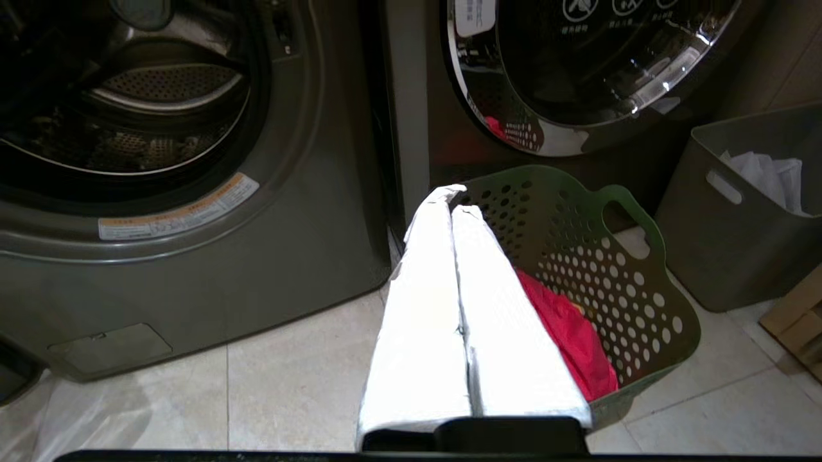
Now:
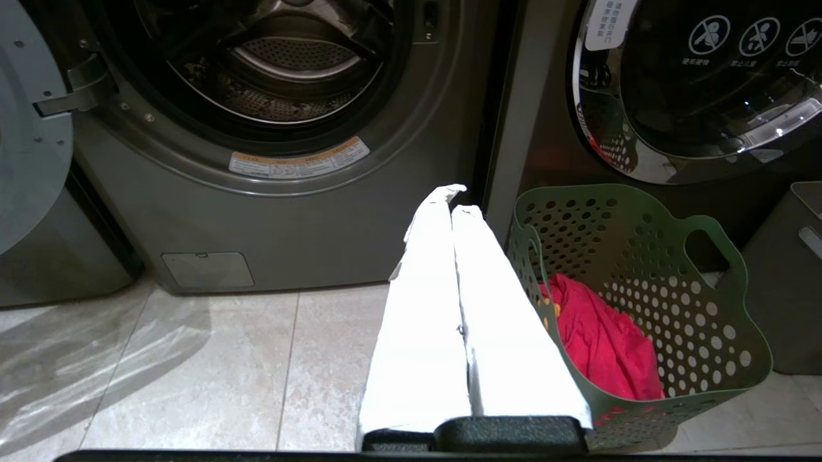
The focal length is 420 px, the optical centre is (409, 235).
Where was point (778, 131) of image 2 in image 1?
[665, 85]
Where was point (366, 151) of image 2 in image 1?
[255, 185]
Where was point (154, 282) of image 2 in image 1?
[54, 375]
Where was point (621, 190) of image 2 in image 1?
[533, 171]
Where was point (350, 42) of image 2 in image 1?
[227, 60]
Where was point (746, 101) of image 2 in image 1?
[632, 59]
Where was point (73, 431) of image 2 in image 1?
out of view
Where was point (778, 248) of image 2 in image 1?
[692, 195]
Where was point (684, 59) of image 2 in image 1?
[563, 28]
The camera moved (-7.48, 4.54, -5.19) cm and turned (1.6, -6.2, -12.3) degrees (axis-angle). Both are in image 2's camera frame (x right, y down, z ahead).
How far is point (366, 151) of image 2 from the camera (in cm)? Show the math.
Match in image 1: (255, 185)
Lens distortion: small
Corrected for the turn = (255, 185) rotated by (-1.6, 6.2, 12.3) degrees = (317, 172)
Shift in x = 317 − 366 = -49 px
Pixels from centre = 317 − 409 = -92 px
Depth = (focal length × move right − pixels from centre × move ahead) ÷ shift = (420 × (-7.48) − (-92) × (-5.19)) ÷ (-49) = (-3141.6 − 477.48) ÷ (-49) = -3619.08 ÷ (-49) = 73.9 cm
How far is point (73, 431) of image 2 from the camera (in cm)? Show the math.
Match in image 1: out of view, so can't triangulate
Estimated depth ≈ 72.6 cm
